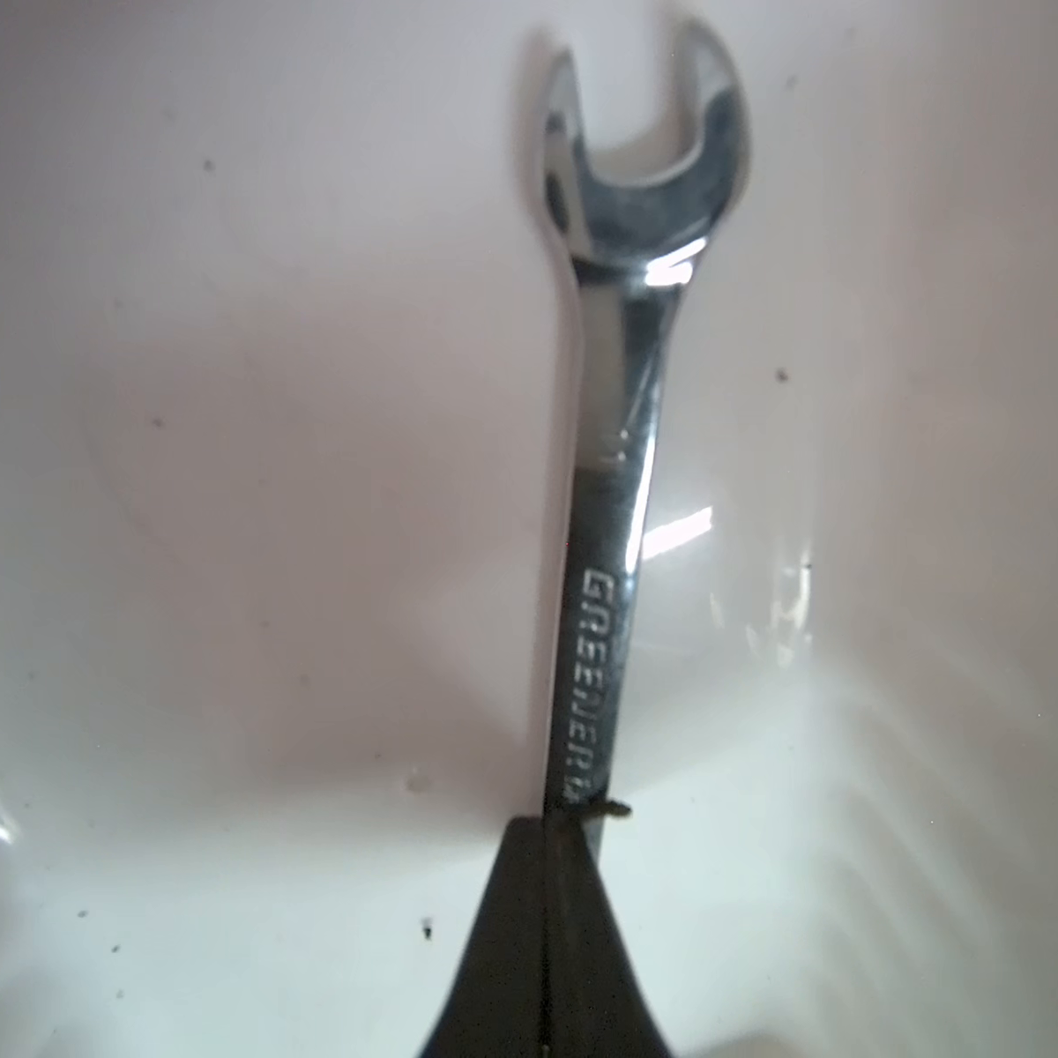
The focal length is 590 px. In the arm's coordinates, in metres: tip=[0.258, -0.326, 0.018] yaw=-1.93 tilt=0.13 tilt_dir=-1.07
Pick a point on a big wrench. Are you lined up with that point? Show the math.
Big wrench: pixel (631, 229)
Where the gripper would land: (537, 823)
Gap right in the picture ~ 0.009 m
Gap up in the picture ~ 0.086 m
Picture right, in the arm's axes = (cos(yaw), sin(yaw)) = (cos(-1.93), sin(-1.93)) = (-0.352, -0.936)
Picture up, in the arm's axes = (-sin(yaw), cos(yaw)) = (0.936, -0.352)
Move = gap right * picture right + gap up * picture up = 0.009 * (-0.352, -0.936) + 0.086 * (0.936, -0.352) = (0.077, -0.039) m
New position = tip + move = (0.258, -0.326) + (0.077, -0.039) = (0.335, -0.365) m
Distance to move = sqrt(0.077**2 + (-0.039)**2) = 0.086 m
Lined up (within 0.02 m)? 0.086 >= 0.02, so no
